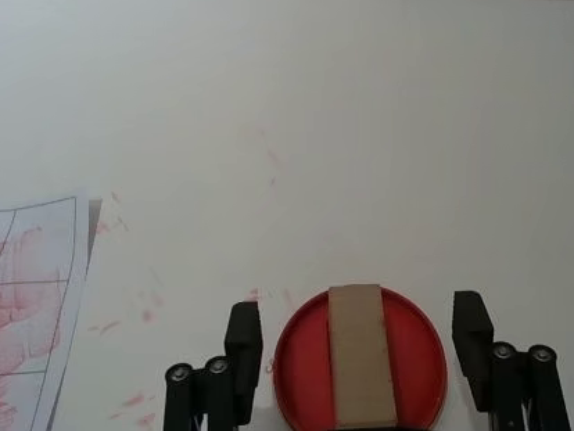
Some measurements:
Report the depth value at pixel column 94, row 211.
~0.274 meters
Pixel column 147, row 196 — depth?
~0.276 meters
Depth ordering question: pixel column 551, row 257 in front of pixel column 377, row 60 relative to the camera? (yes/no)
yes
Measure how far pixel column 503, row 276 and pixel column 94, row 211 are from each other.
~0.195 meters
How distant is pixel column 377, row 60 from pixel column 82, row 234?
~0.180 meters
How far into the scene is pixel column 503, row 276, counting from the camera?
~0.239 meters
